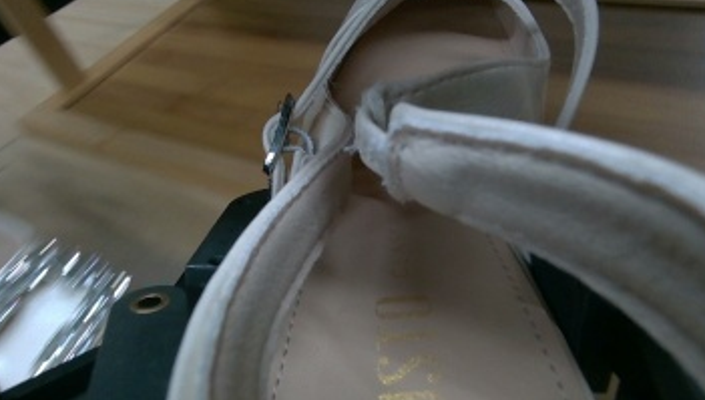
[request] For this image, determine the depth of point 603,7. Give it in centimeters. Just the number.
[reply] 27.4
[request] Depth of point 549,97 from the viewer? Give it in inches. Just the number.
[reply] 8.9
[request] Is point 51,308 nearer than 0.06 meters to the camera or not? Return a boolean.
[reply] False
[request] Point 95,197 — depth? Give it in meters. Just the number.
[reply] 0.231
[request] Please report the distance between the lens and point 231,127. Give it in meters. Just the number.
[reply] 0.247
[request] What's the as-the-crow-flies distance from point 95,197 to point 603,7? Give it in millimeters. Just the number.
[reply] 323
